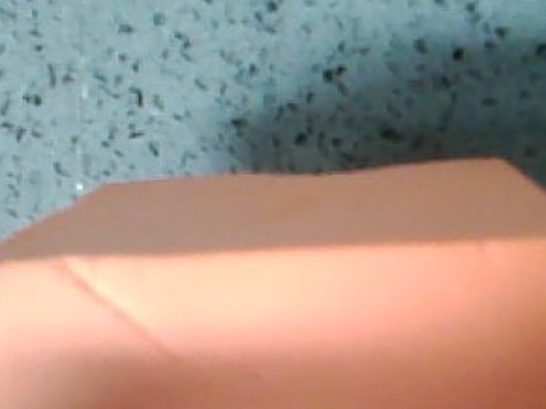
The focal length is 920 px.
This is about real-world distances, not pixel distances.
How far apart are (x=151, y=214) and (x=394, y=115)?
6.6 centimetres

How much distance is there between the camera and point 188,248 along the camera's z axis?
0.084m

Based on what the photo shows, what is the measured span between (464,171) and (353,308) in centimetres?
5.0

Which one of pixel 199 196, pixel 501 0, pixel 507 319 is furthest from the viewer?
pixel 501 0

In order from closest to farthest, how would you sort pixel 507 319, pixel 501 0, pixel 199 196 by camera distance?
pixel 507 319, pixel 199 196, pixel 501 0

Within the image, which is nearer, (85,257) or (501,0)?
(85,257)

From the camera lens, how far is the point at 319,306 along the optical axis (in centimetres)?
8.1

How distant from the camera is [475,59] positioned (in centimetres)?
15.1

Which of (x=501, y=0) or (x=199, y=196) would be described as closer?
(x=199, y=196)

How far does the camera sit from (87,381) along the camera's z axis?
83mm

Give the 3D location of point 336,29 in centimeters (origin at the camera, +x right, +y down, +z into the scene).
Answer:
(1.1, -3.0, 15.8)

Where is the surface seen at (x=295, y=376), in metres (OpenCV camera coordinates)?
(0.002, 0.015, 0.081)

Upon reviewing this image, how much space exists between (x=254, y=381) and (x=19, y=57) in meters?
0.118

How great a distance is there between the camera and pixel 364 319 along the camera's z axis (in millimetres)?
81

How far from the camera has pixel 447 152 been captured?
0.154 m

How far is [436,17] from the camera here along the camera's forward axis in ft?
0.500

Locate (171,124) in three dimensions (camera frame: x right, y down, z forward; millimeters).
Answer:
(-19, -15, 171)

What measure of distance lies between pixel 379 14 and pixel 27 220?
0.263 feet

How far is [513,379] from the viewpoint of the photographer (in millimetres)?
81

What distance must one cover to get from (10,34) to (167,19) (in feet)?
0.110

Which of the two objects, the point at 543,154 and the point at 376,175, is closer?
the point at 376,175

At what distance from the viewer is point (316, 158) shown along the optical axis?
0.533 ft

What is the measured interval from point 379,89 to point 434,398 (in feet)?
0.277
